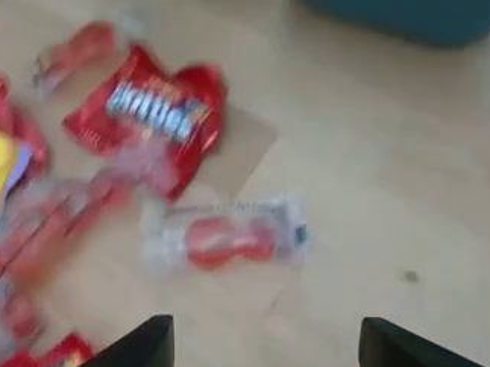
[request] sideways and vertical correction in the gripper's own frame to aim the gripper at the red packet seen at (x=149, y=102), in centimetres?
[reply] 4.9 cm left and 3.7 cm up.
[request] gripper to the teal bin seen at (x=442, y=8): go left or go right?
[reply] Right.
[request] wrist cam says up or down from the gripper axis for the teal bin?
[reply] Up.
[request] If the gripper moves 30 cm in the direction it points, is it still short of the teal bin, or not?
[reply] No.
